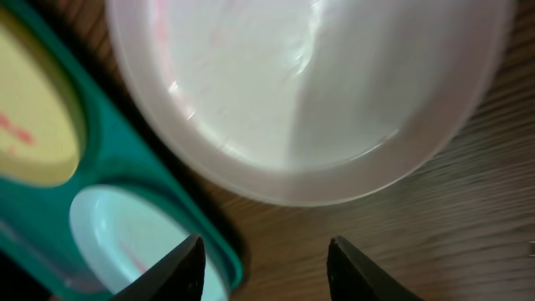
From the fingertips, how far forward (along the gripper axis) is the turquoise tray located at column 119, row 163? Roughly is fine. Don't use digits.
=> Fourteen centimetres.
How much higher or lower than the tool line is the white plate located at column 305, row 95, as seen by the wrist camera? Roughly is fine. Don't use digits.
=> Up three centimetres.
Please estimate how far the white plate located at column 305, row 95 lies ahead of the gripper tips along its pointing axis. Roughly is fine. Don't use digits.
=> Eight centimetres.
